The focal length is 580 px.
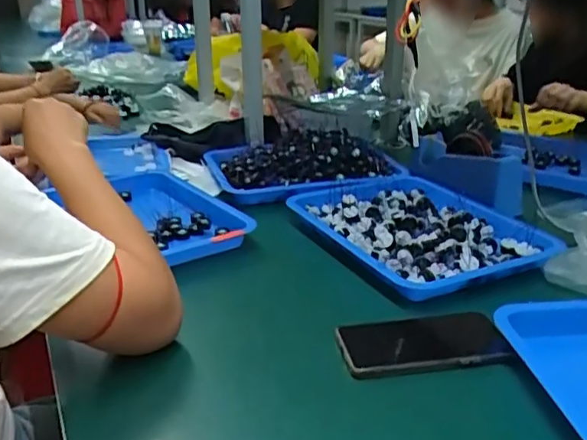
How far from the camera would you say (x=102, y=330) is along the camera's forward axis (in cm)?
50.5

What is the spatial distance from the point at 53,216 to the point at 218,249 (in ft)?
0.993

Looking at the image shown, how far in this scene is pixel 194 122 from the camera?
126.7 cm

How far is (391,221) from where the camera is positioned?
0.800 m

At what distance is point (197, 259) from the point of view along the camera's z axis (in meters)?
0.762

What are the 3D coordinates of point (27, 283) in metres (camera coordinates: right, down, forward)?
(-0.206, 0.049, 0.453)

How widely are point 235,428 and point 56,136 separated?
0.375 m

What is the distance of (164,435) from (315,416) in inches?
4.97

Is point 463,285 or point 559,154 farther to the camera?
point 559,154

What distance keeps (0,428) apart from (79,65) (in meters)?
1.524

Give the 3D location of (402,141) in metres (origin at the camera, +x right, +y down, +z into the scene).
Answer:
(0.245, -0.174, 1.306)

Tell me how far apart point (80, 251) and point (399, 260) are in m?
0.385

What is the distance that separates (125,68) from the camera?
6.102 feet

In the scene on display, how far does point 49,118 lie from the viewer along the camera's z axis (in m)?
0.626

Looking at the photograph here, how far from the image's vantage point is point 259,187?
939 millimetres

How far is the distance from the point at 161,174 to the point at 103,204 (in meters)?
0.348

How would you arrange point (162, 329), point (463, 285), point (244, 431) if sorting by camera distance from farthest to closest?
point (463, 285), point (162, 329), point (244, 431)

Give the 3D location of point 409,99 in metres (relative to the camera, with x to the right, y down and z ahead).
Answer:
(0.241, -0.251, 1.212)

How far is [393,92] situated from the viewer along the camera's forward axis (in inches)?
48.93

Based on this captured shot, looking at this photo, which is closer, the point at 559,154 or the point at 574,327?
the point at 574,327

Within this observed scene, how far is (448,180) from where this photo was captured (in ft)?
3.131

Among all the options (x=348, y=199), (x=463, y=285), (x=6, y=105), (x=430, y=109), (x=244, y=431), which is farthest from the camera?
(x=430, y=109)

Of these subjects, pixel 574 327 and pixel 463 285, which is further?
pixel 463 285
